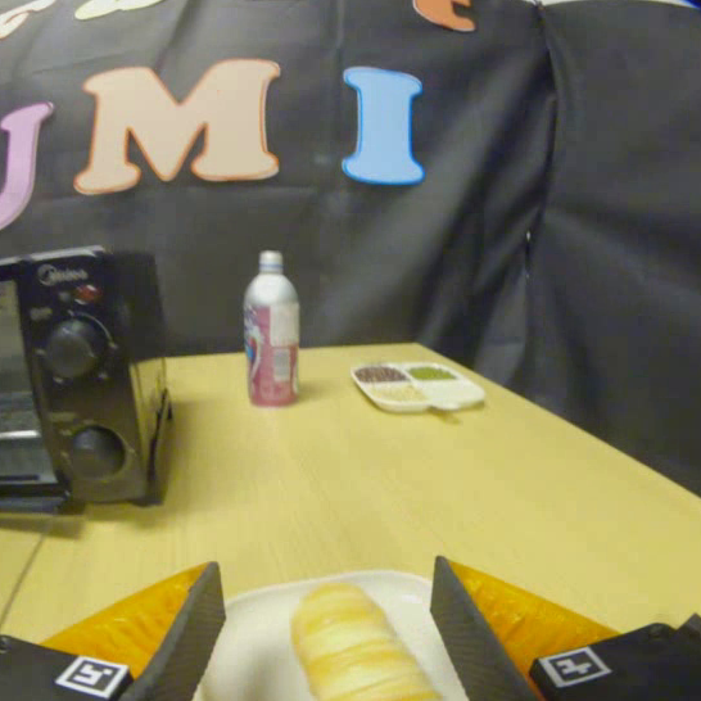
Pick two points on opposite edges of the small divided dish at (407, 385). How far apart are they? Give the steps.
Actual size: about 15.9 cm
Opposite edges: (358, 387), (480, 387)
Apparent size = 480 - 358 = 122 px
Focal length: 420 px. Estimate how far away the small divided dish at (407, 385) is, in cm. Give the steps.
Depth = focal length * actual size / apparent size = 420 * 15.9 / 122 = 54.7 cm
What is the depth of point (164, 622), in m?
0.097
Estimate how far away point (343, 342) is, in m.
0.798
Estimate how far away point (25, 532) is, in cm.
23.6
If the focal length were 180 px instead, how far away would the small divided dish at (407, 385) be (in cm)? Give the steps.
Depth = focal length * actual size / apparent size = 180 * 15.9 / 122 = 23.5 cm
